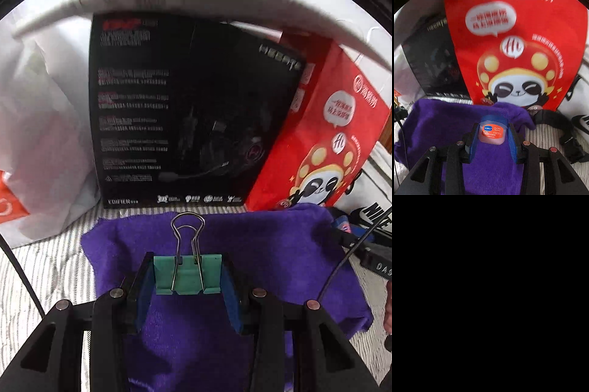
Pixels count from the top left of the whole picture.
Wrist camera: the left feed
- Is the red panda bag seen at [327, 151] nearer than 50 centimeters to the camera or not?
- yes
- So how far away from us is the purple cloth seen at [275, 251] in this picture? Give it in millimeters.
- I'd estimate 232 millimeters.
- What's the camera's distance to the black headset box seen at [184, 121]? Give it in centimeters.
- That's 17.0 centimeters.
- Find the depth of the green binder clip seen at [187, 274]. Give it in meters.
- Its depth is about 0.106 meters.
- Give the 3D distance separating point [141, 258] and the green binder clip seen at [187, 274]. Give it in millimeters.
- I get 95 millimeters.
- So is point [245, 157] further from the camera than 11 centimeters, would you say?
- yes
